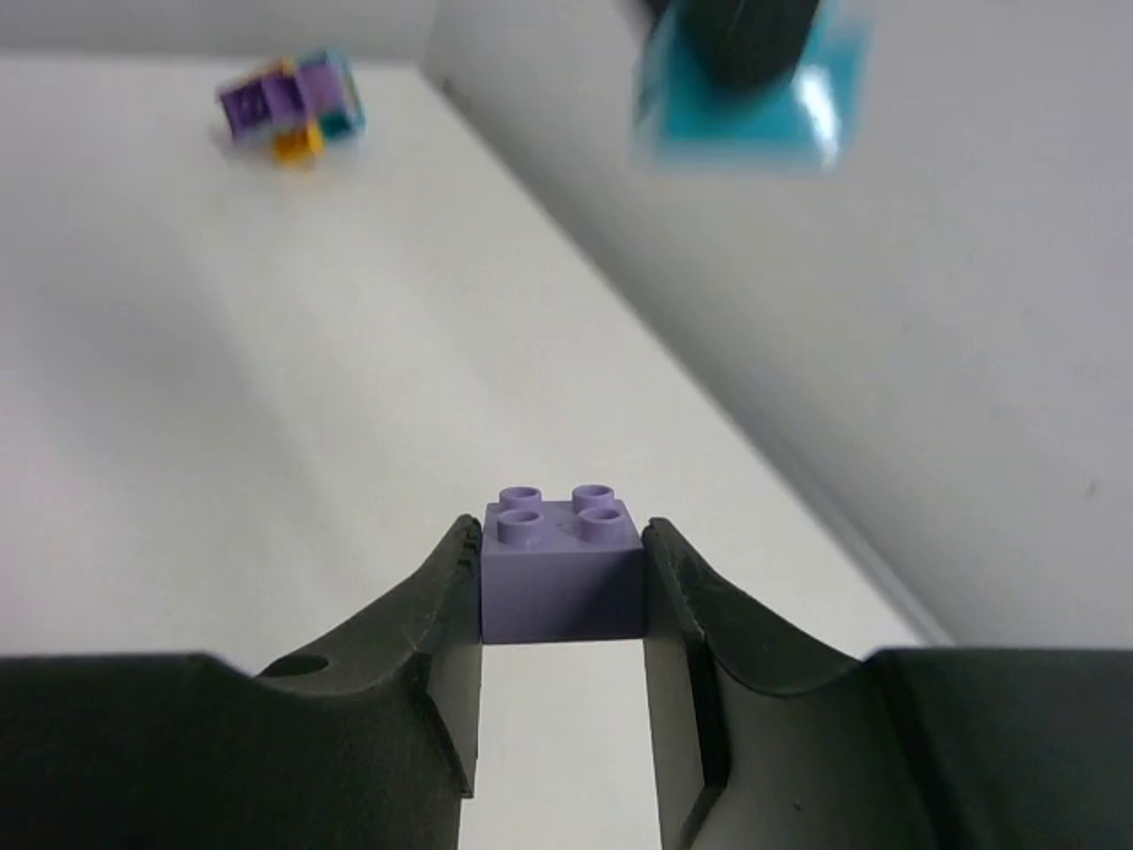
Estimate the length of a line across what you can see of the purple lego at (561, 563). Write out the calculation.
Actual size: about 2.9 cm
Endpoints: (560, 502), (563, 640)
Apparent size = sqrt((563 - 560)^2 + (640 - 502)^2) = 138 px
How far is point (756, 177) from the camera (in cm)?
56.4
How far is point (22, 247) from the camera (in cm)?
40.1
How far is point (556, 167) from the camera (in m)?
0.70
